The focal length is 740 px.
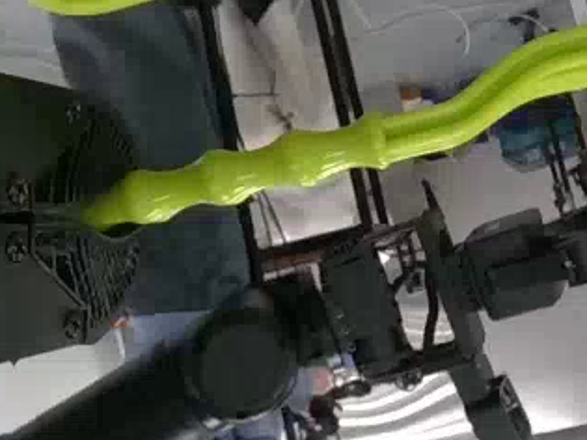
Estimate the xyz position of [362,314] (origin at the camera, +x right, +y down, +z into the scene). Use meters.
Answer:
(0.047, 0.063, 0.487)

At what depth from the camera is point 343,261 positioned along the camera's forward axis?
1.614ft

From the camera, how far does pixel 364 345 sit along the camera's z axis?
1.602 feet

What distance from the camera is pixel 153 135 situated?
1.252 meters

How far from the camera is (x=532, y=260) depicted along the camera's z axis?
438 millimetres

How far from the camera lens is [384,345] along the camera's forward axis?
485 millimetres

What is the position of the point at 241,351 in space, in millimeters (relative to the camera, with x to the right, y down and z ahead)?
(-31, 82, 465)

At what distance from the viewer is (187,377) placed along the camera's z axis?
47.3 centimetres

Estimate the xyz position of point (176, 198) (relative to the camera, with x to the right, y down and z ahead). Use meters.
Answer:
(-0.029, -0.005, 0.187)

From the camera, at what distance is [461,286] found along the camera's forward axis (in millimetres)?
470

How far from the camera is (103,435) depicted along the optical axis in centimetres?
48.7

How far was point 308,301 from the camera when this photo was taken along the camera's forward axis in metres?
0.507
